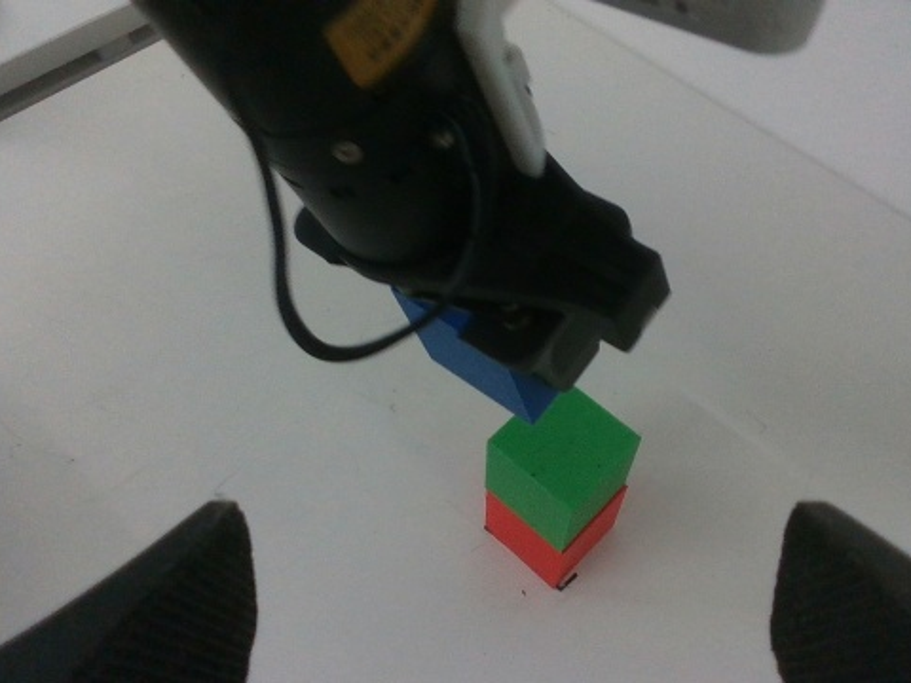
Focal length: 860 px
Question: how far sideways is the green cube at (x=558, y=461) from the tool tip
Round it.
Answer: 3 centimetres right.

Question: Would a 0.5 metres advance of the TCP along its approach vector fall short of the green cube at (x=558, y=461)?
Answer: No.

